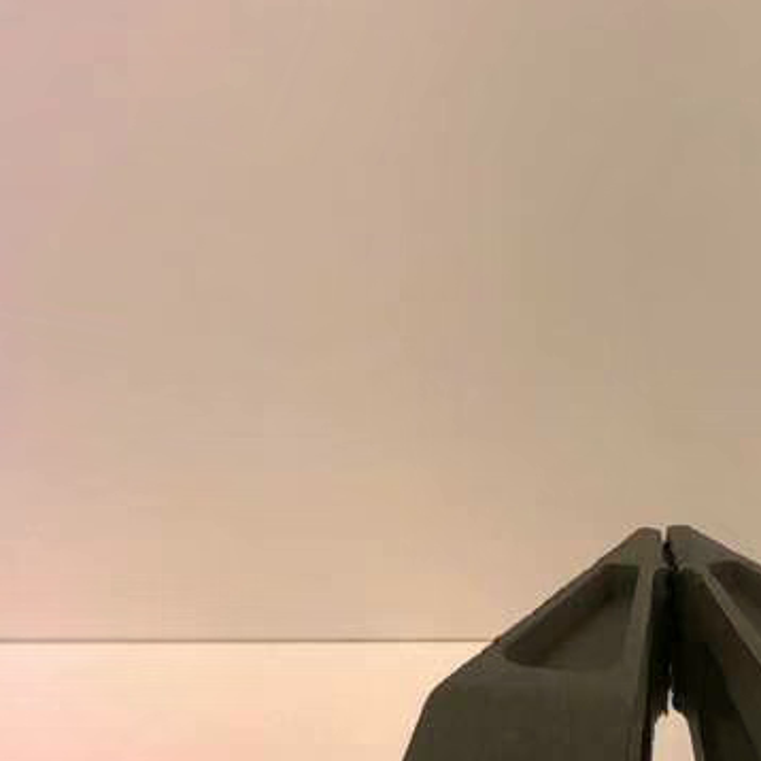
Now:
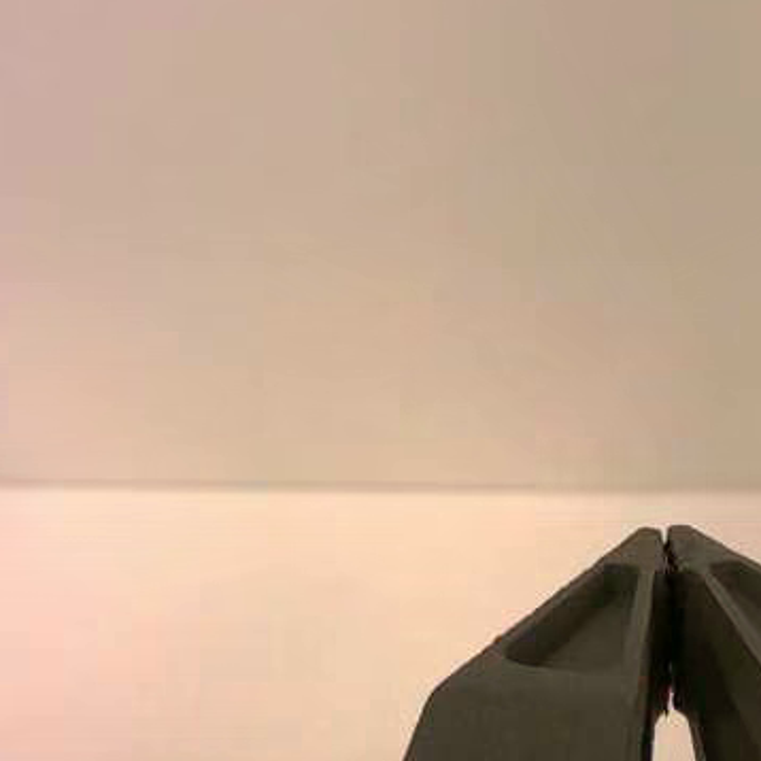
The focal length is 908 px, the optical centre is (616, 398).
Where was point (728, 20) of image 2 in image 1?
[687, 191]
